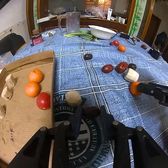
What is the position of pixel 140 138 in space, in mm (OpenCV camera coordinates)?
(47, 46, 43)

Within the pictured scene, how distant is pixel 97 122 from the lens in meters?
0.122

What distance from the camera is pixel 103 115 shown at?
90 millimetres

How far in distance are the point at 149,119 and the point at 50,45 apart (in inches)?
16.69

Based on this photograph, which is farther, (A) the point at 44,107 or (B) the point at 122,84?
(B) the point at 122,84

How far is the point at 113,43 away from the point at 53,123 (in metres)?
0.366

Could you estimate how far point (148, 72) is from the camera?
0.216m

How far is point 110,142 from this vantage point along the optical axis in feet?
0.316

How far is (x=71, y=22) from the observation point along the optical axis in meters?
0.327

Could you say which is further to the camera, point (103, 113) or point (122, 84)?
point (122, 84)

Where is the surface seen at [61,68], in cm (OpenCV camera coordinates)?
(-6.1, -4.1, 20.6)

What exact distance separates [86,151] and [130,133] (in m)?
0.078

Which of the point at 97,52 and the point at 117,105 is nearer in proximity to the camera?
the point at 117,105

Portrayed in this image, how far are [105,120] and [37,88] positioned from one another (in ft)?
0.449

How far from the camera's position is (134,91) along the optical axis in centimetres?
14.7

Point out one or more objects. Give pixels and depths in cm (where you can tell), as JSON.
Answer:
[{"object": "tomato", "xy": [43, 101], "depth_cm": 11.6}, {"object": "beige ball", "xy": [73, 98], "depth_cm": 13.3}, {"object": "dark red date", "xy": [91, 112], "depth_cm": 11.2}, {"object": "cardboard tray", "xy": [21, 119]}]

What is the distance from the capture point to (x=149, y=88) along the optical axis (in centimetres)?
10.5

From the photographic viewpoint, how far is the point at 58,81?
0.583 feet
